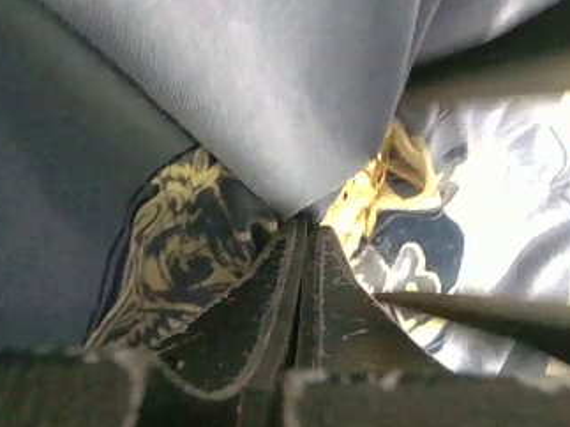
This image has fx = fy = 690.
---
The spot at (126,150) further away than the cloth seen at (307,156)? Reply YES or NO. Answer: NO
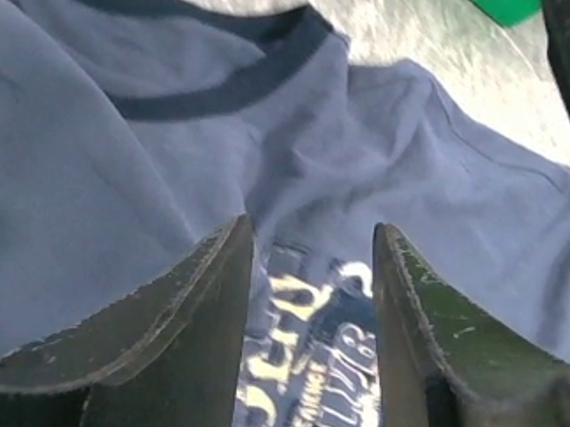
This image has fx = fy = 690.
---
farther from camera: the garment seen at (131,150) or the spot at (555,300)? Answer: The spot at (555,300)
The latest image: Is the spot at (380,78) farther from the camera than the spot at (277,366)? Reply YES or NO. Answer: YES
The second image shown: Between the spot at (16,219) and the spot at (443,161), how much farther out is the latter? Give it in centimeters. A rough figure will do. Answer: ~13 cm
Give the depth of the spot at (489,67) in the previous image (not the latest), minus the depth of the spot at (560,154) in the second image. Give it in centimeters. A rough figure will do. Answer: -37 cm
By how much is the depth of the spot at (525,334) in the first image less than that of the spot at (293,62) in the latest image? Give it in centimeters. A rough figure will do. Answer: 23 cm
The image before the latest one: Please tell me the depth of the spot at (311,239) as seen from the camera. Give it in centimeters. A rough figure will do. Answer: ~13 cm
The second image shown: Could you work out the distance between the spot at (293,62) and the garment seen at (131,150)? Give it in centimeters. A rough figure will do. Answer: ~12 cm
